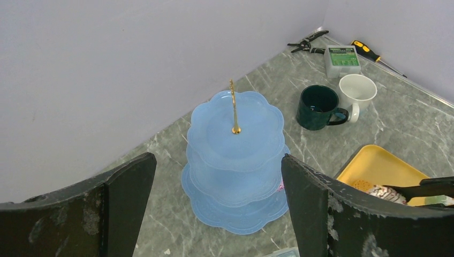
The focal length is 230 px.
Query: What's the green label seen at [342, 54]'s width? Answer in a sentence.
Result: The green label seen at [342, 54] measures 7.5 centimeters across.
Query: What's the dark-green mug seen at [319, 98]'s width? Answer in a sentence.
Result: The dark-green mug seen at [319, 98] measures 9.8 centimeters across.
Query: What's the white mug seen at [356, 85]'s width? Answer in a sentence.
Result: The white mug seen at [356, 85] measures 8.6 centimeters across.
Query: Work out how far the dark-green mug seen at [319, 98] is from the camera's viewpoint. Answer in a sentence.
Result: The range from the camera to the dark-green mug seen at [319, 98] is 59.7 centimeters.
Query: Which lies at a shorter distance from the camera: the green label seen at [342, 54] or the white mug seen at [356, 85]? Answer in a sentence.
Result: Between the green label seen at [342, 54] and the white mug seen at [356, 85], the lens is nearest to the white mug.
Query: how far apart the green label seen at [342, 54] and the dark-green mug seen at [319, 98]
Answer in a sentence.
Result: Measured point to point, the green label seen at [342, 54] and the dark-green mug seen at [319, 98] are 20.7 centimeters apart.
